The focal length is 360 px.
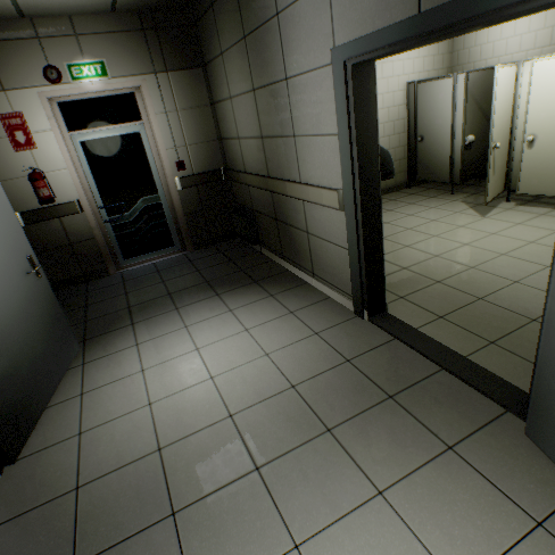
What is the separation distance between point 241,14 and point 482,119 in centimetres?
483

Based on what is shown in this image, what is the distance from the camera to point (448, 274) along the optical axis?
3900 mm

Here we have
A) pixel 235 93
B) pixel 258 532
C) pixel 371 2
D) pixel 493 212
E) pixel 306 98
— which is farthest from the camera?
pixel 493 212

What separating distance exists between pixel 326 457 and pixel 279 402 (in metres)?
0.59

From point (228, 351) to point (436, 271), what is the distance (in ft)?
8.05

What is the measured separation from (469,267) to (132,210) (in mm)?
4806

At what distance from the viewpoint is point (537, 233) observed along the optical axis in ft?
14.7

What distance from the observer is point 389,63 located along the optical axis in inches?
262

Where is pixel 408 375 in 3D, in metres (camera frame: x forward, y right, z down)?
(2.60, 0.96, 0.72)

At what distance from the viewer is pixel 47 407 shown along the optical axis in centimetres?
300

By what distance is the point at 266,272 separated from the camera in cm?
480

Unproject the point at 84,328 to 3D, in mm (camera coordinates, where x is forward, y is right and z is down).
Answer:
(4210, -2200, 586)

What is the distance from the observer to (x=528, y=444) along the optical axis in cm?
196

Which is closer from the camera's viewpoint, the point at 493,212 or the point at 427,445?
the point at 427,445

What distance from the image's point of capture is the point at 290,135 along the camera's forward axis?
363 cm

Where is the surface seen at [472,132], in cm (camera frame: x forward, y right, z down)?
(645, 347, -257)

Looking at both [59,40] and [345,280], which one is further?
[59,40]

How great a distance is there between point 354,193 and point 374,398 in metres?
1.57

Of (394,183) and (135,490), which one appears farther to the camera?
(394,183)

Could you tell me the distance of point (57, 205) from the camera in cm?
515

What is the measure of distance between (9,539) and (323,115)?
3.48 m

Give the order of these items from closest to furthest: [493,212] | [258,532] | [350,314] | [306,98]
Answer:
[258,532] < [306,98] < [350,314] < [493,212]

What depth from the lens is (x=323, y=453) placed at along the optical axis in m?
2.14
